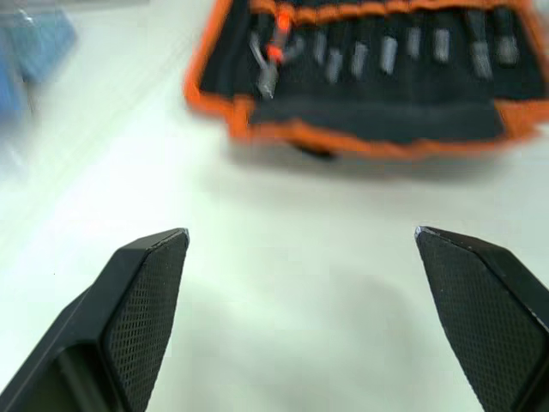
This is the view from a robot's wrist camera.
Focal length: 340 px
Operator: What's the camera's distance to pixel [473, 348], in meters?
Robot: Around 0.074 meters.
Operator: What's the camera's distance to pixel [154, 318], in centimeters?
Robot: Maybe 7.5 centimeters.
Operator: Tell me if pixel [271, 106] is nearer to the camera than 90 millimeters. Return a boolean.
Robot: False
